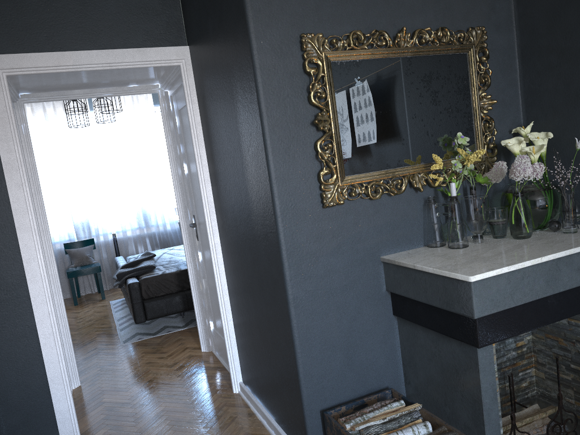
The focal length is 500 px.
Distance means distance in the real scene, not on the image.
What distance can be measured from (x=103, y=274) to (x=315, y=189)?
19.1ft

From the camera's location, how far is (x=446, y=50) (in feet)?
8.12

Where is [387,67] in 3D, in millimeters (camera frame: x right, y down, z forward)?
(457, -746, 2364)

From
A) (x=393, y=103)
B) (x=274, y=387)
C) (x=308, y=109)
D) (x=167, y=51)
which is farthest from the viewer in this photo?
(x=167, y=51)

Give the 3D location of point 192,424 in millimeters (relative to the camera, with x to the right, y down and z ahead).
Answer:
(-590, 1208, 3049)

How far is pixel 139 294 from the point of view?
4.81 meters

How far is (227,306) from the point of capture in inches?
130

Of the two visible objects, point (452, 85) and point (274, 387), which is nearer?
point (452, 85)

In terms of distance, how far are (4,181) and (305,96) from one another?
70.3 inches

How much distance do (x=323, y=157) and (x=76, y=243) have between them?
19.1 feet

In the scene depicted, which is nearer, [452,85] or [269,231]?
[269,231]

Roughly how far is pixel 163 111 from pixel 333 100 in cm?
215

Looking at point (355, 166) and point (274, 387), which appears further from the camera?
point (274, 387)

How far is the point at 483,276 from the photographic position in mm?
1900

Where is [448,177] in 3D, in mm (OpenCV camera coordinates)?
(804, -246, 2543)

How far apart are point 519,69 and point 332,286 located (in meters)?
1.56

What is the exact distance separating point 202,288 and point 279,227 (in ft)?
6.85

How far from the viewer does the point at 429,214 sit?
8.10 feet

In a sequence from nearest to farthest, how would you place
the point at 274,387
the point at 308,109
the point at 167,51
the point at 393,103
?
the point at 308,109 → the point at 393,103 → the point at 274,387 → the point at 167,51

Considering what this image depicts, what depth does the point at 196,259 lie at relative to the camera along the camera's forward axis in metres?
4.13

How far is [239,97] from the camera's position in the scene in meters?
2.39

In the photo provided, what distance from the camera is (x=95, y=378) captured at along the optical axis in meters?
4.01

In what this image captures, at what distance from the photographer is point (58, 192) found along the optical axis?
277 inches
